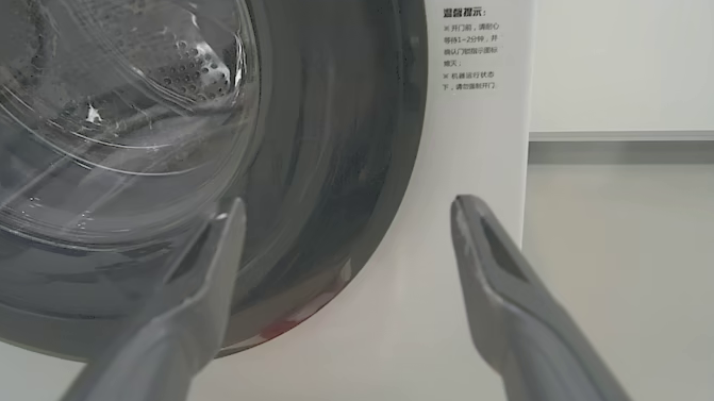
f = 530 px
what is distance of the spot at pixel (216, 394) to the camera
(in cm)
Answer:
49.1 centimetres
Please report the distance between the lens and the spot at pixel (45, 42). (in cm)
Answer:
38.1 centimetres
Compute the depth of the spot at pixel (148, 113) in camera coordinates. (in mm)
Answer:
400 millimetres
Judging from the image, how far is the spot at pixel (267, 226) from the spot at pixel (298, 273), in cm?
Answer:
4.1 centimetres
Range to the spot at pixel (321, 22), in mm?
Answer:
292 millimetres
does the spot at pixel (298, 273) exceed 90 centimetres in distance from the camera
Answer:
no
